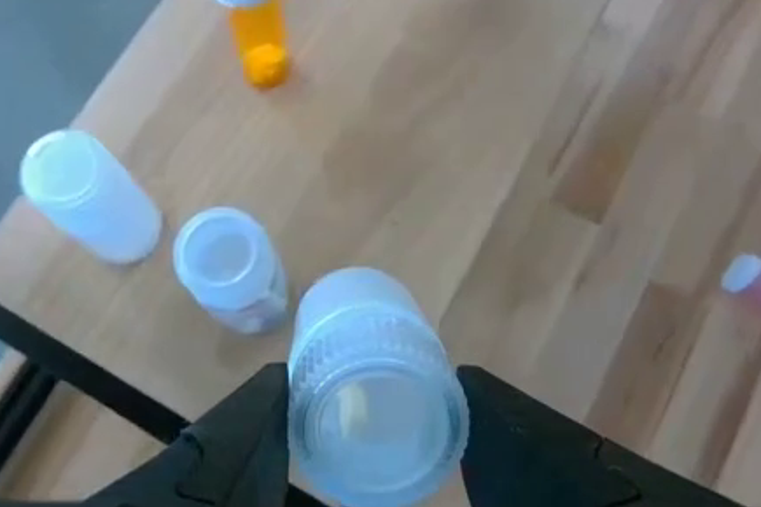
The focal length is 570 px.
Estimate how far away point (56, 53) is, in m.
1.45
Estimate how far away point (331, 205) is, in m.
0.25
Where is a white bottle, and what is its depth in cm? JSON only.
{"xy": [79, 187], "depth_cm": 19.5}
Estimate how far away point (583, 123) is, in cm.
41.9
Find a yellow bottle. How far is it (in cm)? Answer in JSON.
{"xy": [254, 34], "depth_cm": 23.9}
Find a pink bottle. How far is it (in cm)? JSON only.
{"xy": [756, 282], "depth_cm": 36.8}
